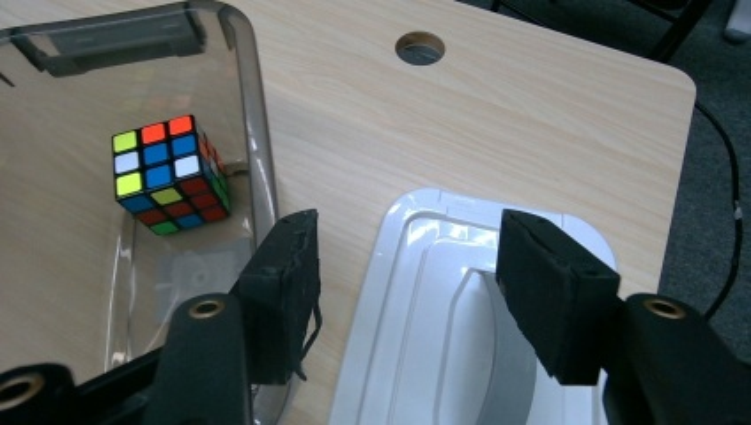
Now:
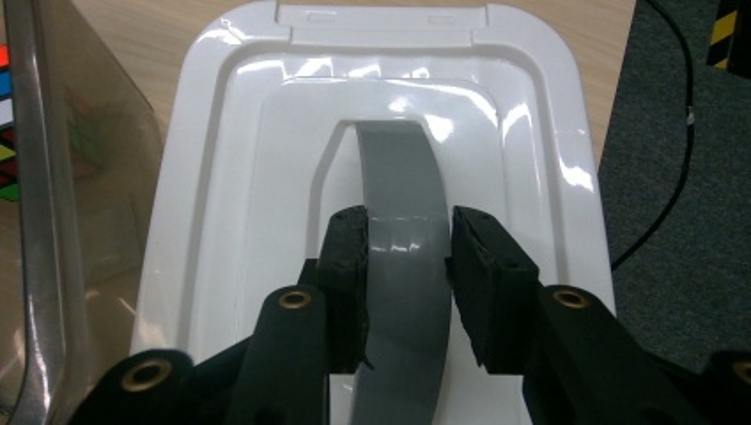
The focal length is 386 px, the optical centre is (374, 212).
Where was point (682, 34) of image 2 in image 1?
[725, 132]
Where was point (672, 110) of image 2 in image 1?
[717, 203]
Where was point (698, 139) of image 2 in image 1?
[747, 234]
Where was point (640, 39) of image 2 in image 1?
hidden
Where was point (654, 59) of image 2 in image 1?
[697, 153]
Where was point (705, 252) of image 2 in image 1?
out of view
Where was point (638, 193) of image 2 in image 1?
[684, 283]
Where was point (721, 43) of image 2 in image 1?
out of view
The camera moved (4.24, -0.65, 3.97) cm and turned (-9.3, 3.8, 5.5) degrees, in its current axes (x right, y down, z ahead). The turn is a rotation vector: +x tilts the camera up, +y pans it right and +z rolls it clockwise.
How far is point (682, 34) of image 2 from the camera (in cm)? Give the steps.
Same point in image 1: (725, 132)
Lens distortion: small
With the camera's turn undone = (725, 132) rotated by (9.3, -3.8, -5.5) degrees = (686, 38)
Shift in x = 686 - 682 = 4 px, too small to triangulate
Estimated depth: about 105.2 cm
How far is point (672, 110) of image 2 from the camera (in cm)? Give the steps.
Same point in image 1: (717, 203)
Lens distortion: small
With the camera's turn undone = (717, 203) rotated by (9.3, -3.8, -5.5) degrees = (676, 111)
Shift in x = 676 - 672 = 4 px, too small to triangulate
Estimated depth: about 98.1 cm
